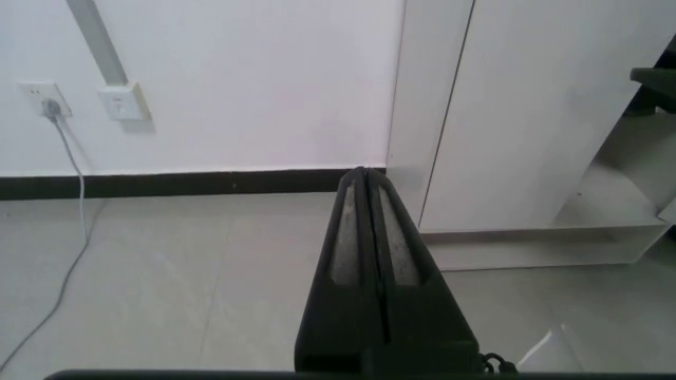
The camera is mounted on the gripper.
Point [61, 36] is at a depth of 26 inches.
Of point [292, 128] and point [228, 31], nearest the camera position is point [228, 31].
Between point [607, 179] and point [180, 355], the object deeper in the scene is point [607, 179].
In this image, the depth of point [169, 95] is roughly 30 inches.
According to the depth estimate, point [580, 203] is 29 inches from the camera.
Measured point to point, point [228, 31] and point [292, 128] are 10 inches apart.
